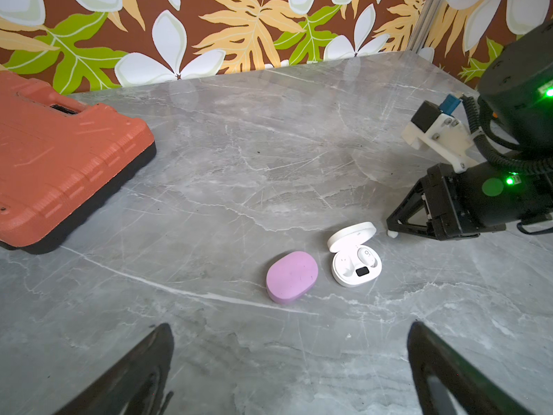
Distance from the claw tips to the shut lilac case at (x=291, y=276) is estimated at 15.5 cm.
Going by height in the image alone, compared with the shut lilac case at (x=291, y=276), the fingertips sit lower.
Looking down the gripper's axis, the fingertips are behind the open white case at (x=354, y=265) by 15.1 cm.
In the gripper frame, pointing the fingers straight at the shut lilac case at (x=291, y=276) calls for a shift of 0.5 cm to the right and 8.7 cm down.
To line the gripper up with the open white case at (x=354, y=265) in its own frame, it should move 7.8 cm to the right and 9.3 cm down.
